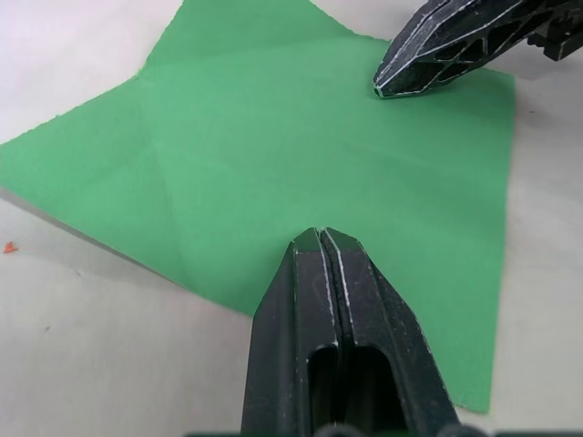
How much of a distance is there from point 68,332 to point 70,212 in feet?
0.12

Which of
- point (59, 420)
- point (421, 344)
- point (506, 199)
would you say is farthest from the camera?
point (506, 199)

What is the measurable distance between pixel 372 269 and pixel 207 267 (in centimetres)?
5.1

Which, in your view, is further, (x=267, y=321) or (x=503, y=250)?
(x=503, y=250)

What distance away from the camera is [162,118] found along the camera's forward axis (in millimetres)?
128

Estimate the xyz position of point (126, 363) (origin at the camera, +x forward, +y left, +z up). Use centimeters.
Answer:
(9.5, 4.4, -3.9)

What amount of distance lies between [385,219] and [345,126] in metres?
0.04

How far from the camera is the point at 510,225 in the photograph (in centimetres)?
12.0

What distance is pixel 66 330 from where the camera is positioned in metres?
0.10

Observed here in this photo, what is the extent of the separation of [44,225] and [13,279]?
0.060 ft

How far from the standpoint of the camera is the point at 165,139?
0.402 feet

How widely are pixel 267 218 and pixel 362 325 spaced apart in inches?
2.22

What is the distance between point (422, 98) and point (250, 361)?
4.87 inches

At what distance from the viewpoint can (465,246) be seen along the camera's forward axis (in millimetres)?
110

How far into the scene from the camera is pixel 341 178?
120mm

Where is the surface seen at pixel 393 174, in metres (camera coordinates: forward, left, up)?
(0.122, -0.035, 0.015)

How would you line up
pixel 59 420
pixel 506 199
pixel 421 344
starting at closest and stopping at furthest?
1. pixel 421 344
2. pixel 59 420
3. pixel 506 199

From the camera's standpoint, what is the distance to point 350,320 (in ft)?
0.20

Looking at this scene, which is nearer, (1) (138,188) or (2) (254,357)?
(2) (254,357)

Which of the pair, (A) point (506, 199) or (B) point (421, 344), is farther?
(A) point (506, 199)

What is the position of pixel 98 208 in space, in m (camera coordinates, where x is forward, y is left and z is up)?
(0.110, 0.060, 0.003)

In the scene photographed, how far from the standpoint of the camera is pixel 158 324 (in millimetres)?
99

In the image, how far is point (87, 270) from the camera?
10.6 centimetres
